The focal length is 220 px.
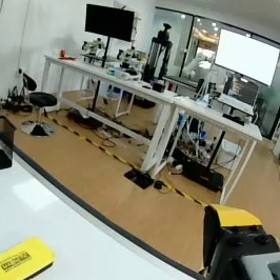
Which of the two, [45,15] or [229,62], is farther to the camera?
[45,15]

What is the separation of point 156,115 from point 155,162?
6.214 ft

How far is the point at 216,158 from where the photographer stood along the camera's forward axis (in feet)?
9.348

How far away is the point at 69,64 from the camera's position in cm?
210.6

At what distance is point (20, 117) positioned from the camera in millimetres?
2325

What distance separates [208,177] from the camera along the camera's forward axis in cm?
228.6

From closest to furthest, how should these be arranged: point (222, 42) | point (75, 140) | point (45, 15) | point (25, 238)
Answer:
point (25, 238)
point (222, 42)
point (75, 140)
point (45, 15)

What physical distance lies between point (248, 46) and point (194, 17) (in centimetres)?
422.6

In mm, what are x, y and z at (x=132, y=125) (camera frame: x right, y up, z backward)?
(-114, 205, -3219)

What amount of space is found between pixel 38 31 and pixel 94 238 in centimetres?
306.2

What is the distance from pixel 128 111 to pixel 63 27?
1710 mm

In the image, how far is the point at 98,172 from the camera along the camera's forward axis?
1.917m

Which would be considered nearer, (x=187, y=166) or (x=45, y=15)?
(x=187, y=166)

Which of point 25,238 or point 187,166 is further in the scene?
point 187,166

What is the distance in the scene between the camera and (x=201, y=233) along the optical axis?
158.7 cm

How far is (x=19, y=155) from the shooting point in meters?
0.498

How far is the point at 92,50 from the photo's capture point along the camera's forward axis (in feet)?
9.827

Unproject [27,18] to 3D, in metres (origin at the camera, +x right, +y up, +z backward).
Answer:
(-1.407, 1.591, -2.294)

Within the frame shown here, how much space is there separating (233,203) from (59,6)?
11.212 feet

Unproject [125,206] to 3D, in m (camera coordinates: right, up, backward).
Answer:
(-0.088, -0.502, -1.625)

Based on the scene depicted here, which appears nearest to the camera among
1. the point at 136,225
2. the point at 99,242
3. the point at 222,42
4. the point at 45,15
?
the point at 99,242

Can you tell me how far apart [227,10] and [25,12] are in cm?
470.0

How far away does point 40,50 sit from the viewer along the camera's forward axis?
2753mm
